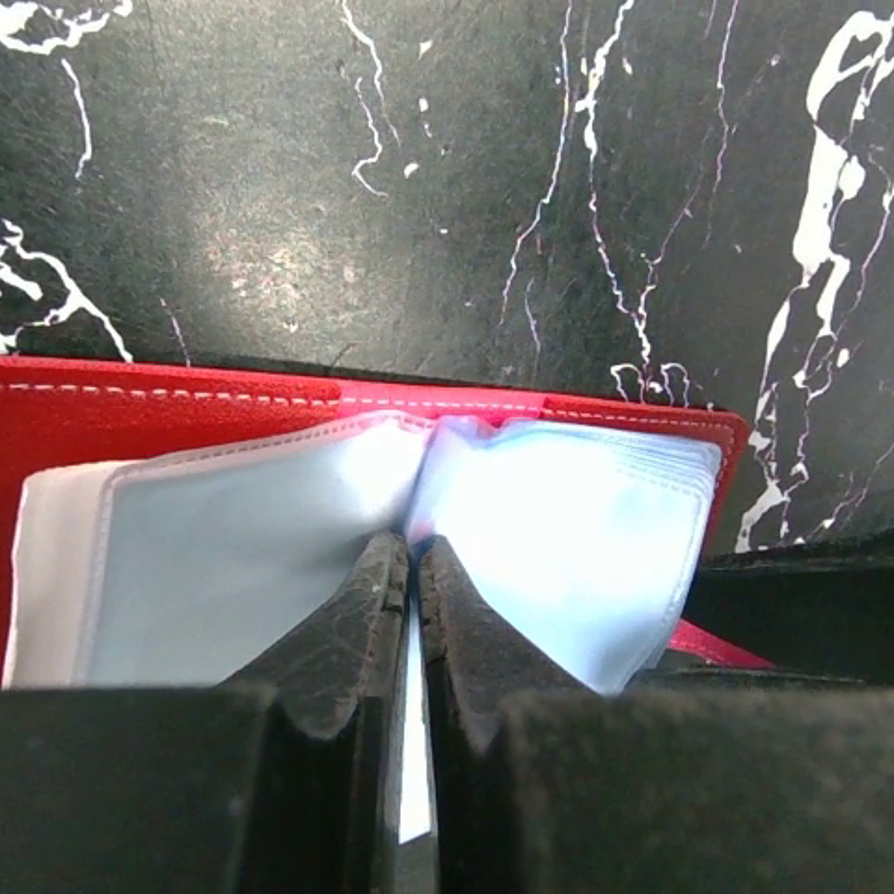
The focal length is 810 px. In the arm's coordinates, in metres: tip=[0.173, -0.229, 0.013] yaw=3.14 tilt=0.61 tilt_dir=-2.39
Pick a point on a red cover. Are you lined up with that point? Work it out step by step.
Red cover: at (12, 418)
Spot straight below the gripper: (402, 541)
Error right in the picture ≈ -0.060 m
Error up in the picture ≈ 0.039 m
Picture right, in the arm's axes = (cos(yaw), sin(yaw)) = (cos(3.14), sin(3.14)) = (-1.000, 0.002)
Picture up, in the arm's axes = (-sin(yaw), cos(yaw)) = (-0.002, -1.000)
Move = error right × picture right + error up × picture up = -0.060 × (-1.000, 0.002) + 0.039 × (-0.002, -1.000) = (0.060, -0.039) m
Goal = tip + move = (0.173, -0.229) + (0.060, -0.039) = (0.233, -0.268) m
Length of the move = √(0.060² + (-0.039)²) = 0.072 m
Lined up (within 0.02 m)? 0.072 ≥ 0.02, so no
